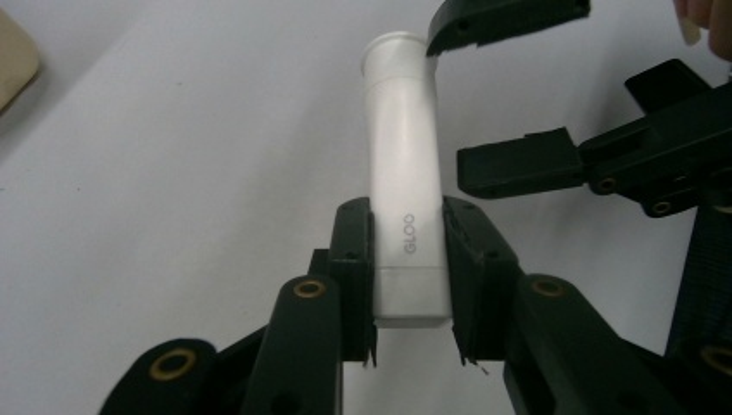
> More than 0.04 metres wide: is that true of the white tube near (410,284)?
no
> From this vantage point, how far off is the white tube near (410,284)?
3.2 inches
